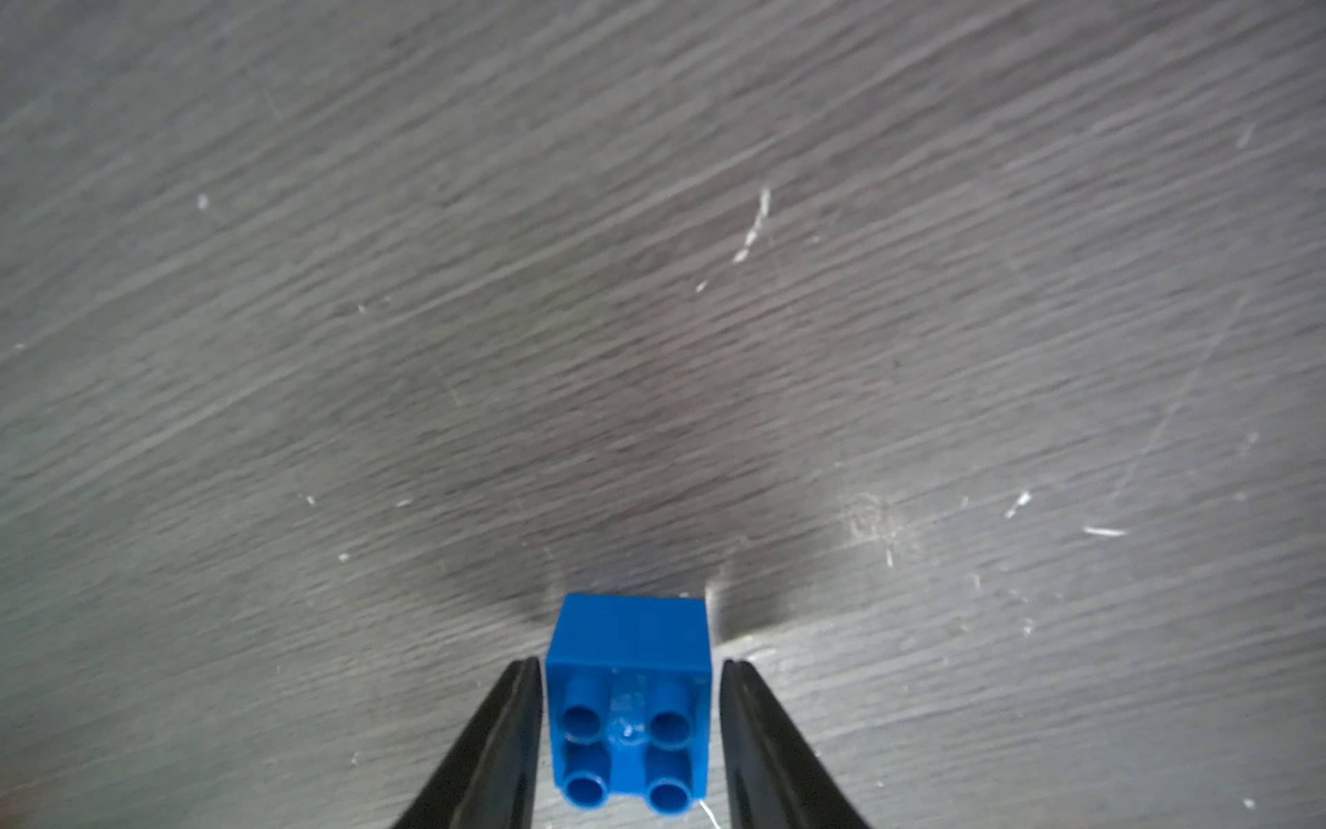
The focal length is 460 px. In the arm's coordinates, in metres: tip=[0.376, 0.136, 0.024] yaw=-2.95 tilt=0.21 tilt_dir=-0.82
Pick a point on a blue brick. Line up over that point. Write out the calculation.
Blue brick: pixel (630, 724)
Where the gripper would land: (648, 681)
Offset right in the picture ≈ -0.002 m
Offset up in the picture ≈ -0.002 m
Picture right, in the arm's axes = (cos(yaw), sin(yaw)) = (cos(-2.95), sin(-2.95)) = (-0.982, -0.190)
Picture up, in the arm's axes = (-sin(yaw), cos(yaw)) = (0.190, -0.982)
Move = offset right · picture right + offset up · picture up = -0.002 · (-0.982, -0.190) + (-0.002) · (0.190, -0.982) = (0.002, 0.002) m
Goal = tip + move = (0.376, 0.136) + (0.002, 0.002) = (0.378, 0.138) m
Distance to move = √(0.002² + 0.002²) = 0.003 m
Lined up to begin with (within 0.02 m)? 0.003 < 0.02, so yes
